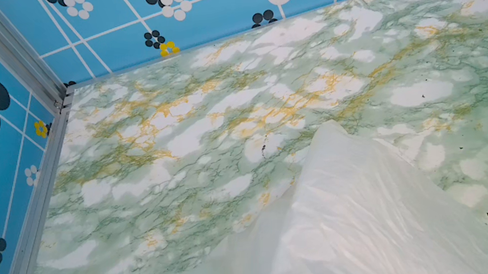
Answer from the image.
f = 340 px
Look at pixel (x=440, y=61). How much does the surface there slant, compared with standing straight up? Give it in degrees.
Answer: 90 deg.
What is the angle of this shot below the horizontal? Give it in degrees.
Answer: 50 deg.
